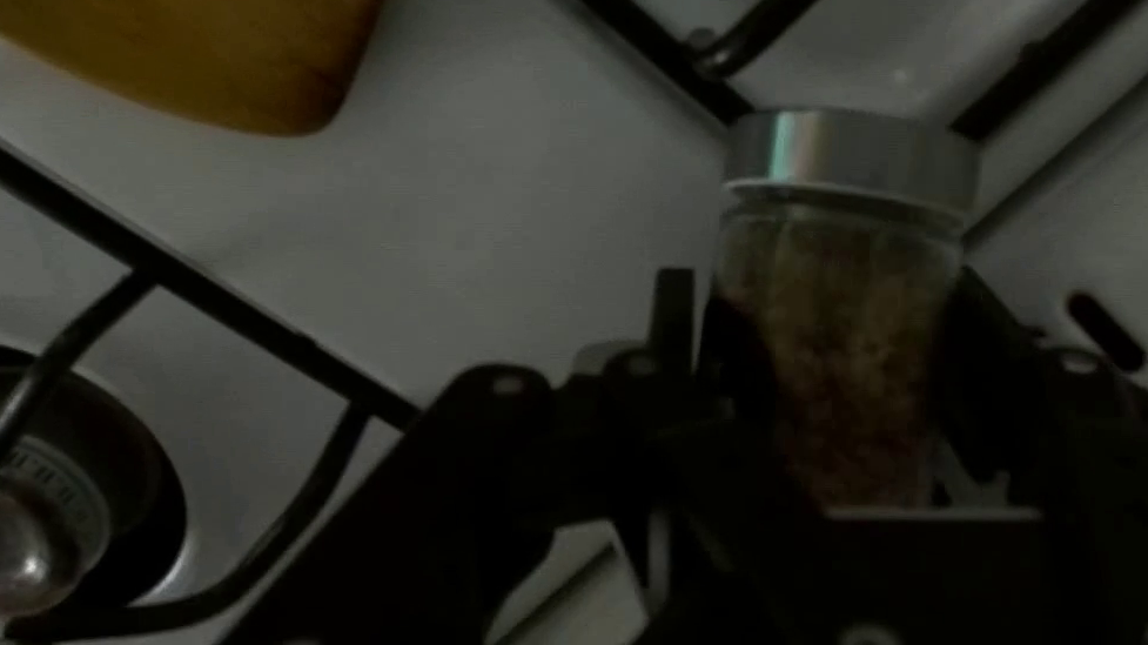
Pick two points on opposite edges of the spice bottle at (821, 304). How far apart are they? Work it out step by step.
True span ≈ 3.8 cm
Edges: (712, 287), (939, 323)
Span in pixels = √((939 − 712)² + (323 − 287)²) = 230 px
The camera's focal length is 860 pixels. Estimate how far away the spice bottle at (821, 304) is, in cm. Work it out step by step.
Depth = focal length × true span ÷ span in pixels = 860 × 3.8 ÷ 230 = 14.2 cm
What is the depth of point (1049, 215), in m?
0.181
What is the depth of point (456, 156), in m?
0.178
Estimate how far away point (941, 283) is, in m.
0.144
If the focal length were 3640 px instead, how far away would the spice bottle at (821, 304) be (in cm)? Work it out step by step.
Depth = focal length × true span ÷ span in pixels = 3640 × 3.8 ÷ 230 = 60.1 cm
